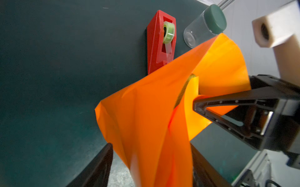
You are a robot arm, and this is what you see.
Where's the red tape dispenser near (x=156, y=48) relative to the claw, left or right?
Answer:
right
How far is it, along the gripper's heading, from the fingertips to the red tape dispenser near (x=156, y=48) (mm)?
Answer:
approx. 216 mm
